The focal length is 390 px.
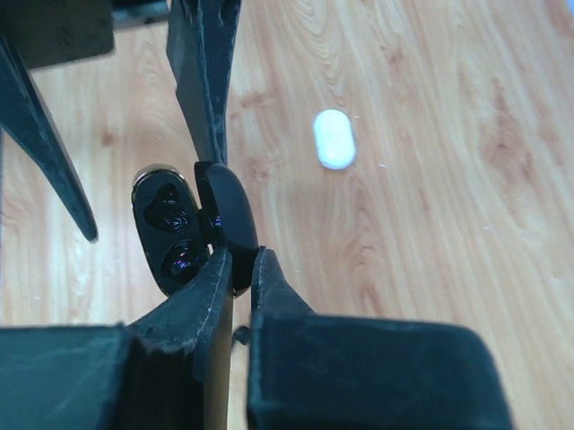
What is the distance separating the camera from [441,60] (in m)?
0.478

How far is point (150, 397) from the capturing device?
4.2 centimetres

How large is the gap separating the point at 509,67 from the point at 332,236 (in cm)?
31.0

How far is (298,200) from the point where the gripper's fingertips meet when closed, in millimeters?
265

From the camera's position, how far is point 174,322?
0.251 ft

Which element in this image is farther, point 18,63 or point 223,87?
point 223,87

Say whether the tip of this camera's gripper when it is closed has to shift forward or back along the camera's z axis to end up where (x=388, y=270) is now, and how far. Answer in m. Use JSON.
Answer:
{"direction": "forward", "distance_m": 0.249}

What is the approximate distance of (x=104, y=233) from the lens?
1.244ft

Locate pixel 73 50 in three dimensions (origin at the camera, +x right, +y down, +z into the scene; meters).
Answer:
(-0.088, -0.068, 0.150)

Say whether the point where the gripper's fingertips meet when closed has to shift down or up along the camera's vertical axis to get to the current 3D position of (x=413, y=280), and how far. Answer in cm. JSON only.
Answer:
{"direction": "down", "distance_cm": 4.9}

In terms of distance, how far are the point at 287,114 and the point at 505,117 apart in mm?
252

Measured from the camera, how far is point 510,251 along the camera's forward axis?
1.364ft

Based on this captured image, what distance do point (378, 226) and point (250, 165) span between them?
15.0 cm

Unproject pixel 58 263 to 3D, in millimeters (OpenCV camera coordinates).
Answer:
(-228, 49, 366)

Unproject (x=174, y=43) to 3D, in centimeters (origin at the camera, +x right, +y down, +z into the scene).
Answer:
(-4.6, -7.0, 15.3)

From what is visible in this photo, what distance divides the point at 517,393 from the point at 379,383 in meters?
0.429

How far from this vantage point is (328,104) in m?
0.447

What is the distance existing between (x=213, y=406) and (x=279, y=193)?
1.141 feet

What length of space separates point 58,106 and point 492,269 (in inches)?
19.73

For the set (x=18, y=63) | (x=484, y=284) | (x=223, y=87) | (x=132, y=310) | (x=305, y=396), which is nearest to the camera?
(x=305, y=396)

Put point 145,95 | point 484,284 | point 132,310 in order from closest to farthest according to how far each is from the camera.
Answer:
point 132,310 → point 484,284 → point 145,95

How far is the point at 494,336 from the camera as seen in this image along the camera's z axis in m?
0.389

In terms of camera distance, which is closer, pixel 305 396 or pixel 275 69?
pixel 305 396

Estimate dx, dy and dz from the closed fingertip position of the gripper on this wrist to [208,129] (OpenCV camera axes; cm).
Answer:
(-1.3, -5.1, 0.2)

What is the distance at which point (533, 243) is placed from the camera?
0.421 metres

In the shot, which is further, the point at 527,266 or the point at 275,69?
the point at 275,69

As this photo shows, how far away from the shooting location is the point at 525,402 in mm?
374
